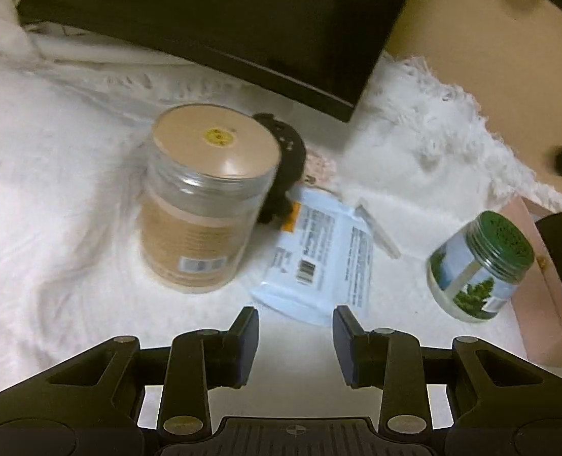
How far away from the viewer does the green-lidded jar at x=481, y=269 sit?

About 27.9 cm.

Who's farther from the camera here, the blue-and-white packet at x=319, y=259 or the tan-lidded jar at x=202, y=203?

I'd go with the blue-and-white packet.

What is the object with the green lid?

A jar

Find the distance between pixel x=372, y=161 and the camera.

Somewhere near 39.0 cm.

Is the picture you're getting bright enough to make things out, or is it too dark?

Bright enough

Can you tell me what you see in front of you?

I see a tan-lidded jar, a pale blue packet and a green-lidded jar on a white surface, with fluffy white material behind them and my black gripper at the bottom.

